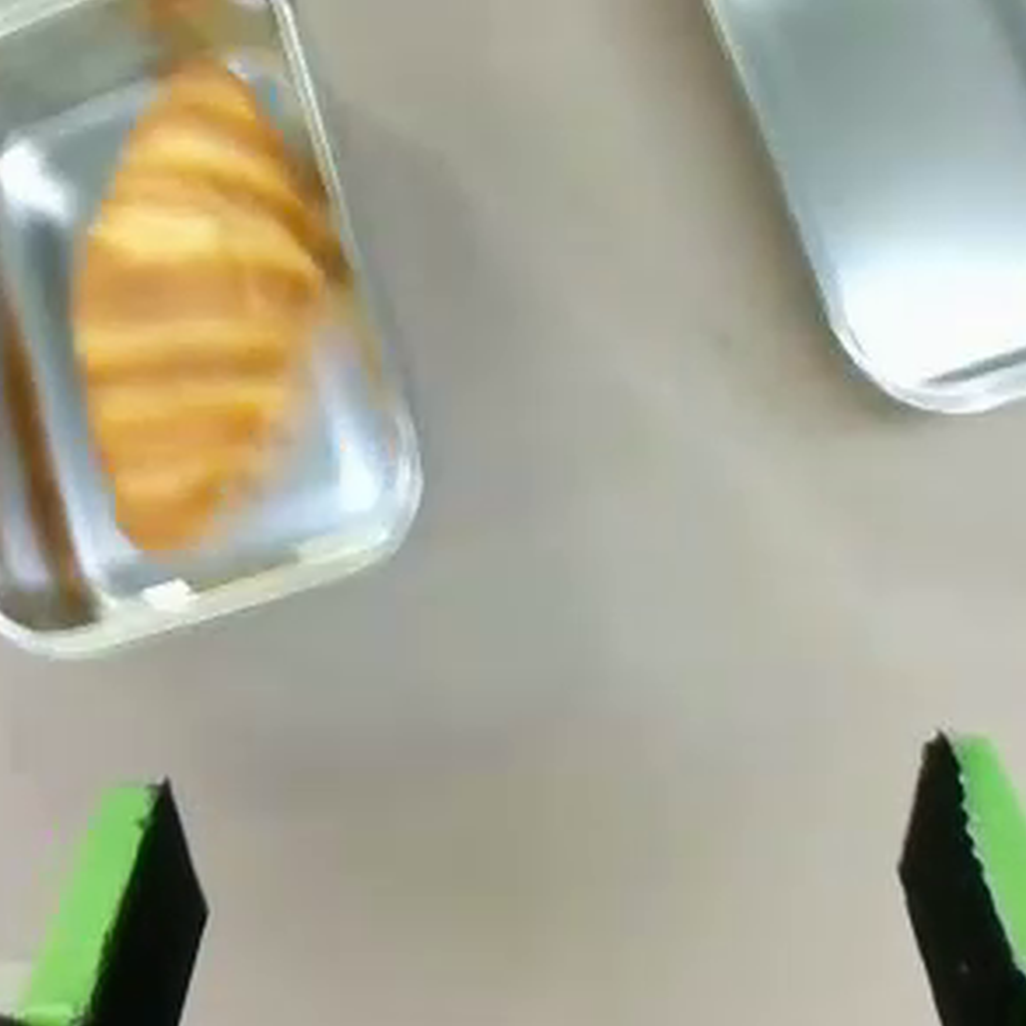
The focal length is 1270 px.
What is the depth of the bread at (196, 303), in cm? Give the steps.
Actual size ~ 13.0 cm
Edge pixels: (128, 534), (257, 101)
Apparent size = sqrt((257 - 128)**2 + (534 - 101)**2) = 452 px
Distance = focal length * actual size / apparent size = 1270 * 13.0 / 452 = 36.5 cm
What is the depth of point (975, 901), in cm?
10.5
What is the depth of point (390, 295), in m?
0.380
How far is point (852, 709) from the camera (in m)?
0.349
